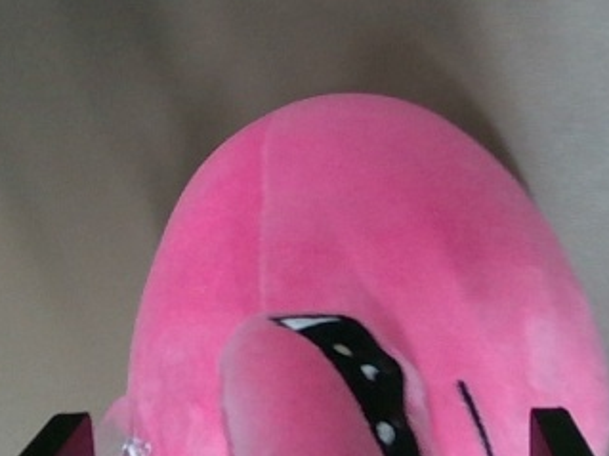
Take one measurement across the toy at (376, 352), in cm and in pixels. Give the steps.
Actual span ≈ 14.2 cm
Endpoints: (132, 352), (602, 352)
Apparent span = 602 − 132 = 470 px
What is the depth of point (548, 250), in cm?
23.1
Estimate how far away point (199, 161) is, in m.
0.323
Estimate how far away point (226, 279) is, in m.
0.192
